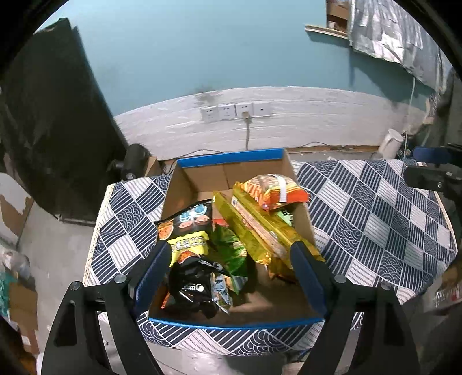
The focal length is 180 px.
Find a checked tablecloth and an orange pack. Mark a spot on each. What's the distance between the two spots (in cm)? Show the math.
Checked tablecloth: pixel (375, 219), depth ≈ 33.1 cm
Orange pack: pixel (274, 190), depth ≈ 24.6 cm
Difference across the image ≈ 31.1 cm
Depth difference = 33.1 - 24.6 = 8.5 cm
Distance = sqrt(difference across the image^2 + depth difference^2) = sqrt(31.1^2 + 8.5^2) = 32.2 cm
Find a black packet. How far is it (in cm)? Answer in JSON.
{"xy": [193, 286], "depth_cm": 20.8}
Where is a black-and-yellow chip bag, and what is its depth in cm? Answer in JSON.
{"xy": [188, 228], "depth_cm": 20.2}
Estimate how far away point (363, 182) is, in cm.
38.9
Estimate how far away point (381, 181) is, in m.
0.38
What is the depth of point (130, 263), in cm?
34.9
